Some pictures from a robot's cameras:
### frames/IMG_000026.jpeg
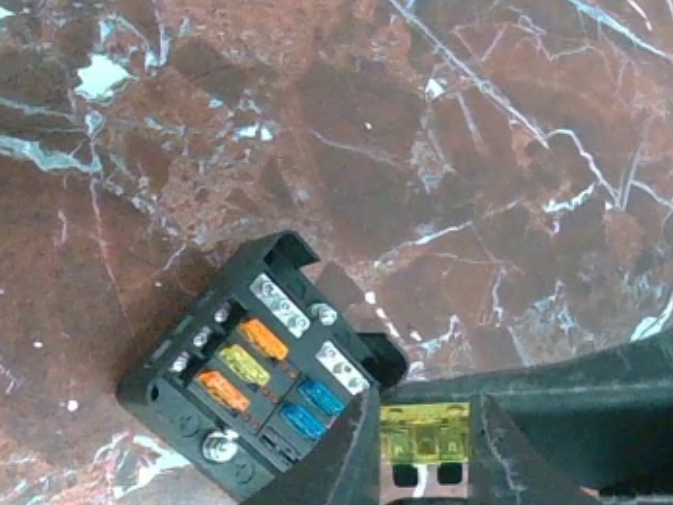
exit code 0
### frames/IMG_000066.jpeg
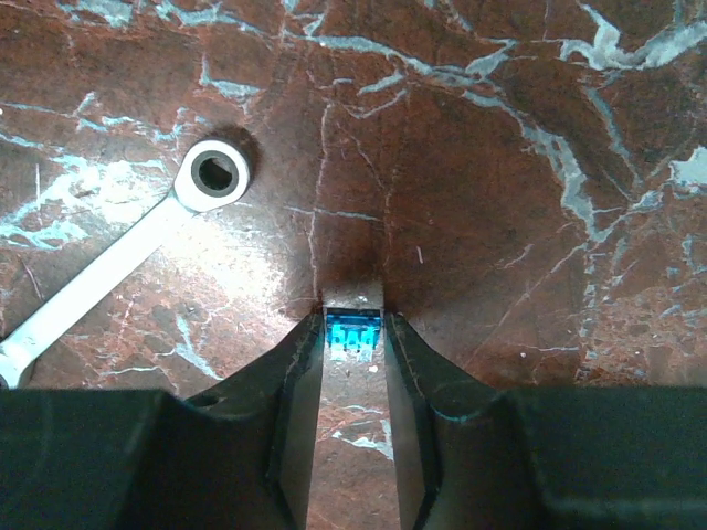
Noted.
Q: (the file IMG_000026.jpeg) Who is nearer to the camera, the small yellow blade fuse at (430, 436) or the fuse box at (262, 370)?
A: The small yellow blade fuse
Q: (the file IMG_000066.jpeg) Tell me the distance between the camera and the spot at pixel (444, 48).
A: 11.3 centimetres
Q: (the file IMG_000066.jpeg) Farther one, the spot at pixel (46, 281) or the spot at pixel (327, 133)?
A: The spot at pixel (46, 281)
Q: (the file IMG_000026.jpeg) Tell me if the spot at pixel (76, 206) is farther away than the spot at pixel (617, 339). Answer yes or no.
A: No
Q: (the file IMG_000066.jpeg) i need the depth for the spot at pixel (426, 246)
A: 13.8 centimetres
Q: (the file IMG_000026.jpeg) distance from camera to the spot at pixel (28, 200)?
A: 28.1 centimetres
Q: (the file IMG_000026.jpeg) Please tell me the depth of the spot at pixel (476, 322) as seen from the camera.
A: 39.5 centimetres
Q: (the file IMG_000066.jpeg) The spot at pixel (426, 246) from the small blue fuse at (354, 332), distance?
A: 3.7 centimetres
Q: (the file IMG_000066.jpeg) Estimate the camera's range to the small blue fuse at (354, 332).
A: 14.5 centimetres
